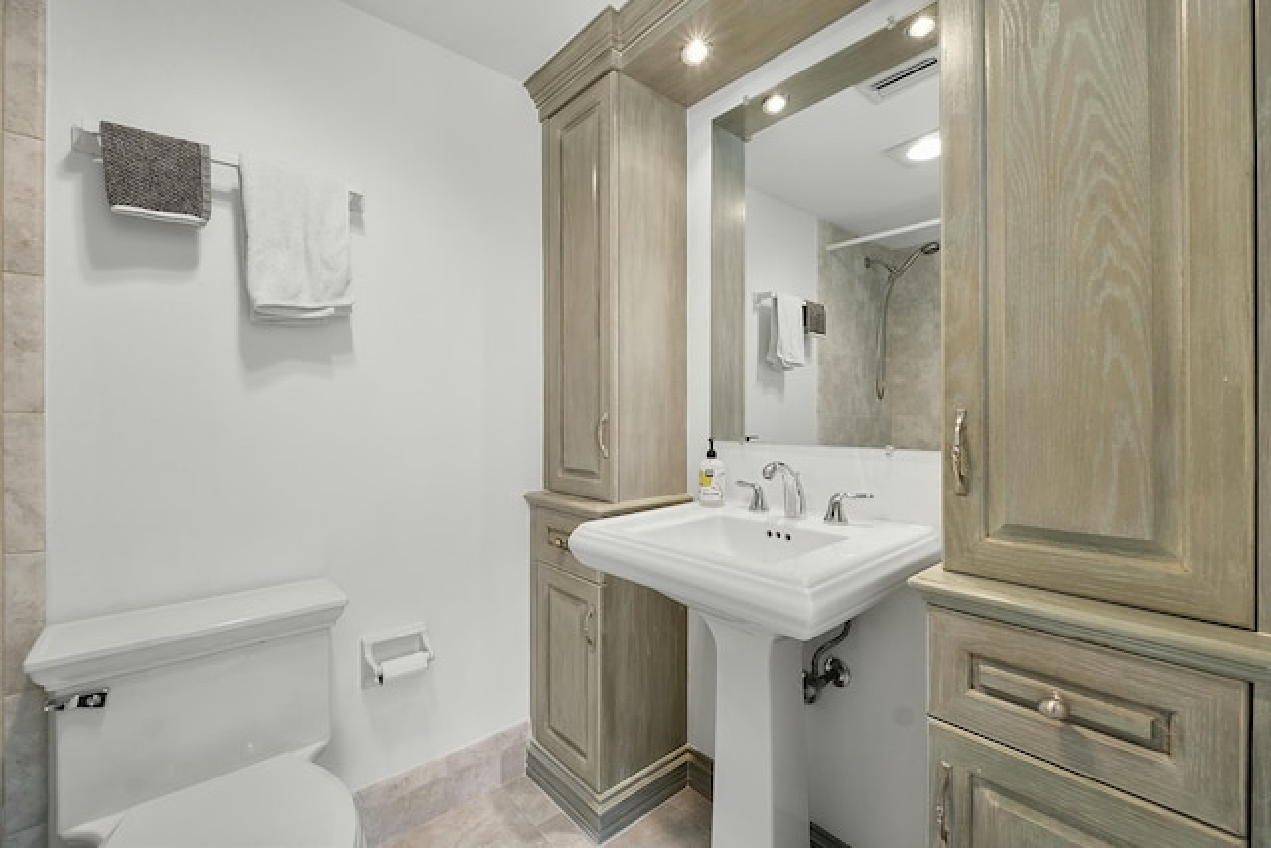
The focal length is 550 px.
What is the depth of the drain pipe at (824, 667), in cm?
149.3
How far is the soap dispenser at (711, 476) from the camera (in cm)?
177.1
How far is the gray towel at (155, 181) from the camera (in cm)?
128.0
